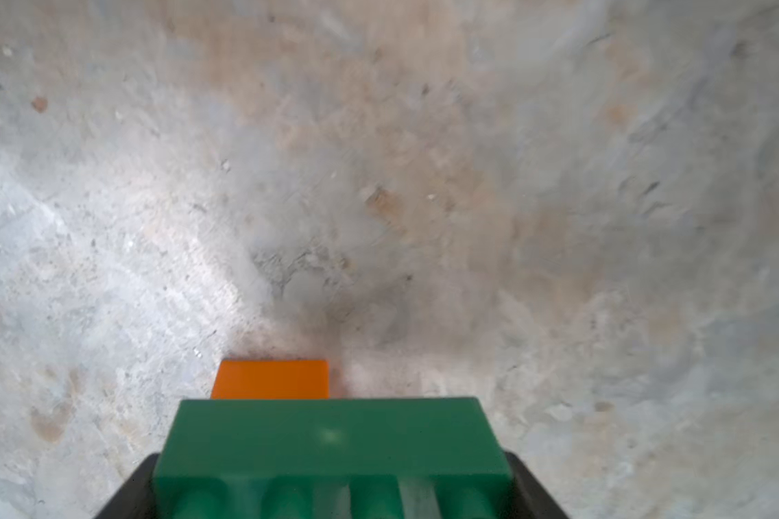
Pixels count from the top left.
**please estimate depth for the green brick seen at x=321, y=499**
~7.6 cm

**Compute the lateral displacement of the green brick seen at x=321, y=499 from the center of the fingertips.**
0.1 cm to the left

